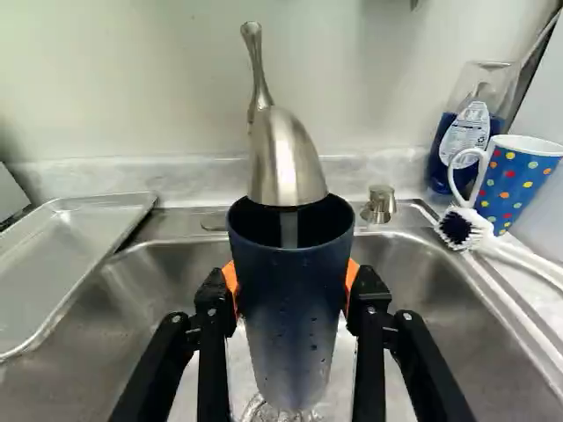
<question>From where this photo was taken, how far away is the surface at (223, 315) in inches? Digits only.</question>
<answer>4.9</answer>
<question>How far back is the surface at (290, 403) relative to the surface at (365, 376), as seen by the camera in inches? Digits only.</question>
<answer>2.5</answer>
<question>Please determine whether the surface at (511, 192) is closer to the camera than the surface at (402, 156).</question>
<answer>yes</answer>
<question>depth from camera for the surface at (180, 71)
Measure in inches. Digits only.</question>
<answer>13.5</answer>
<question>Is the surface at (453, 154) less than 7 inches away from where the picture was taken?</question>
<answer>no</answer>
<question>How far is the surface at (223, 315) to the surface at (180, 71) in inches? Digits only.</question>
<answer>15.7</answer>
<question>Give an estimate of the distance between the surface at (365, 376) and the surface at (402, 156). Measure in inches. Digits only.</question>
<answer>16.8</answer>
